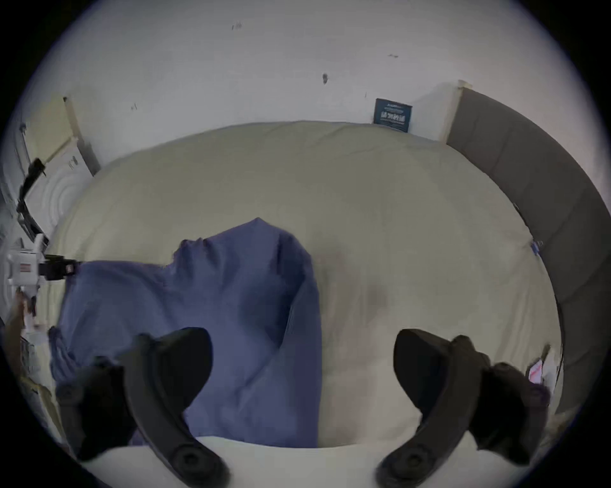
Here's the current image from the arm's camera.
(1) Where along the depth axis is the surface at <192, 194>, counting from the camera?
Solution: I'd say 30.8 centimetres.
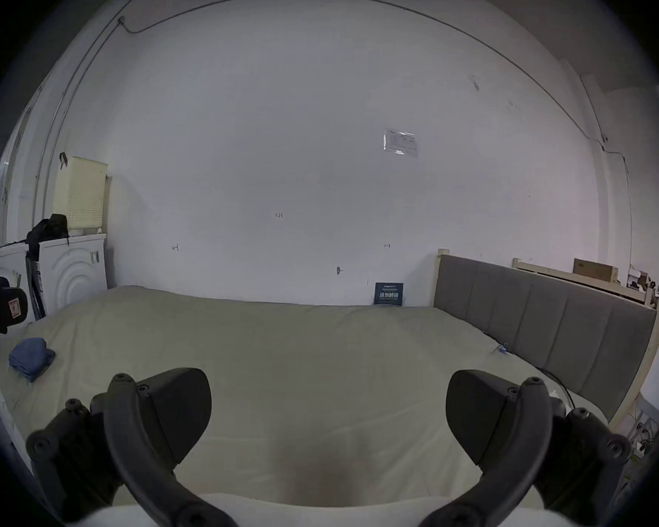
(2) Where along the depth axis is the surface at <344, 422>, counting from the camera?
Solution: I'd say 35.1 centimetres.
